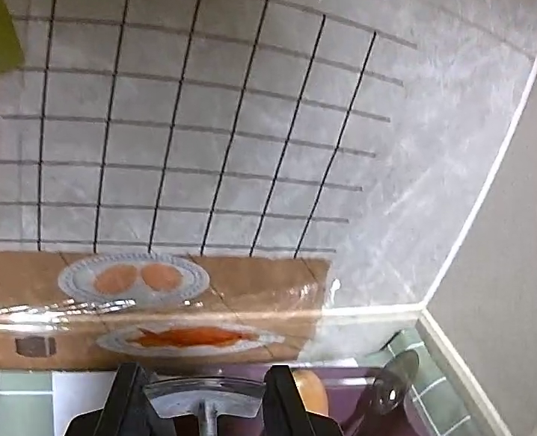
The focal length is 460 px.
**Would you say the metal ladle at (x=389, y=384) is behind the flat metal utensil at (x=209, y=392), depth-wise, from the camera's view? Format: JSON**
{"result": true}

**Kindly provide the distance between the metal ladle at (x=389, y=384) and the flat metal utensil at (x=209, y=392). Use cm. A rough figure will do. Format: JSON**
{"result_cm": 20}

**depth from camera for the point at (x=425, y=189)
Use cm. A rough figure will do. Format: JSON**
{"result_cm": 39}

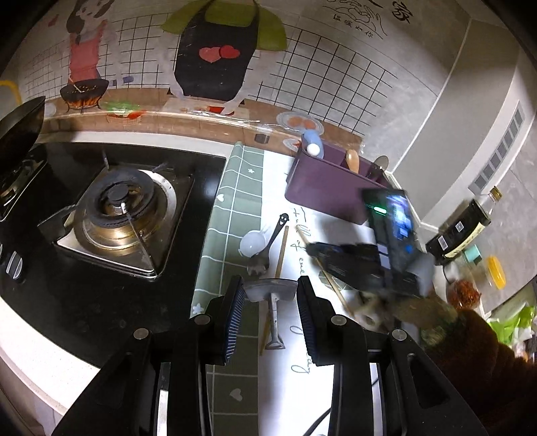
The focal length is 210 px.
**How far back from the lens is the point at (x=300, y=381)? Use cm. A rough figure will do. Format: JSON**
{"result_cm": 19}

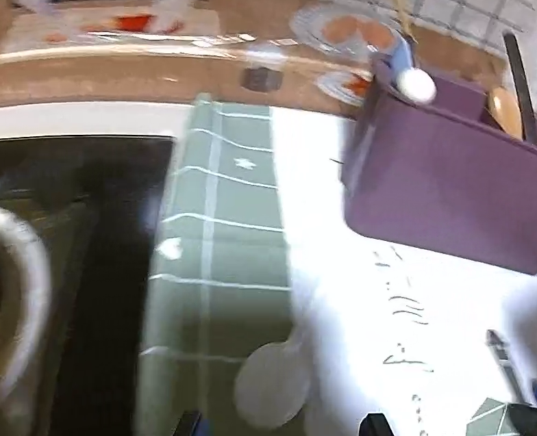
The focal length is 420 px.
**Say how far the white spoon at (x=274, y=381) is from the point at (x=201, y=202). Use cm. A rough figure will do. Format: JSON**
{"result_cm": 13}

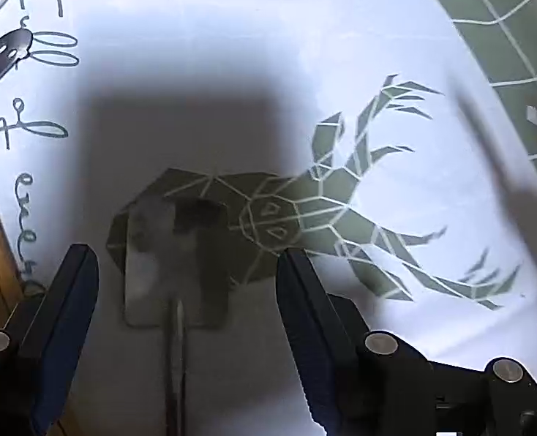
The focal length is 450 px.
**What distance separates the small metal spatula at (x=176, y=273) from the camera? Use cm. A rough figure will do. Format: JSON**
{"result_cm": 14}

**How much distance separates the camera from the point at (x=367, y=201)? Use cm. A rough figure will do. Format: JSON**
{"result_cm": 17}

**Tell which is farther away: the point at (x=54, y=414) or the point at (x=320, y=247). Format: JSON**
{"result": "point at (x=320, y=247)"}

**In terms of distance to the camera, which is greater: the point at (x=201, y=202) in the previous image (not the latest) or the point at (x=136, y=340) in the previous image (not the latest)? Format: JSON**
{"result": "point at (x=201, y=202) in the previous image (not the latest)"}

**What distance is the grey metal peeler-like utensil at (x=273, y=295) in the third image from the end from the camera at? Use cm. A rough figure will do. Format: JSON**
{"result_cm": 13}

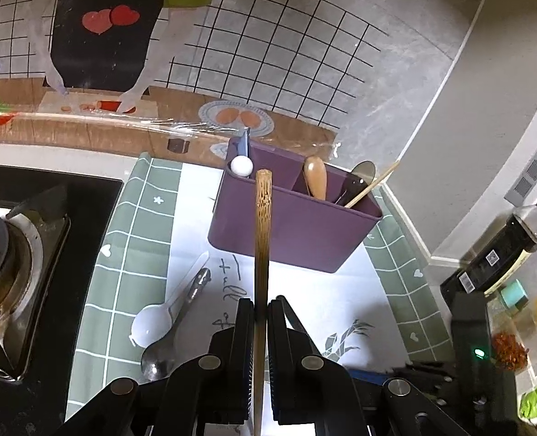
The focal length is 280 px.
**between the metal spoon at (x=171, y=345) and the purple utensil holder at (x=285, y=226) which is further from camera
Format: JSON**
{"result": "purple utensil holder"}

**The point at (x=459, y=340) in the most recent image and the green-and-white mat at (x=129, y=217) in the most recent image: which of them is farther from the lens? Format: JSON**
{"result": "green-and-white mat at (x=129, y=217) in the most recent image"}

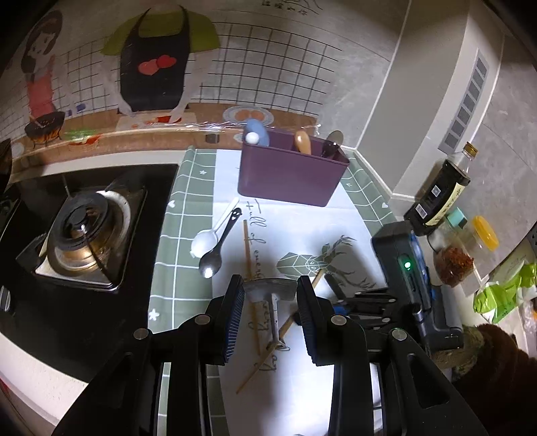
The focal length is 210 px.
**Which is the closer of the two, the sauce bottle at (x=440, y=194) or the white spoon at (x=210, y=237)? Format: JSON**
{"result": "white spoon"}

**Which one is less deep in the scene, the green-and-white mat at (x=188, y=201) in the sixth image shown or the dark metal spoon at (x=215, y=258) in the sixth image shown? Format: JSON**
{"result": "dark metal spoon"}

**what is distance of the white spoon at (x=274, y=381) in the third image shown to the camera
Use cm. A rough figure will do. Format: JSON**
{"result_cm": 20}

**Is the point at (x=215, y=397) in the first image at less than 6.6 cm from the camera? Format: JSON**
{"result": false}

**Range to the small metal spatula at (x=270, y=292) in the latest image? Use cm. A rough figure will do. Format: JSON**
{"result_cm": 13}

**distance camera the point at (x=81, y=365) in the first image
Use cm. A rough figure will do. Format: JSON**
{"result_cm": 35}

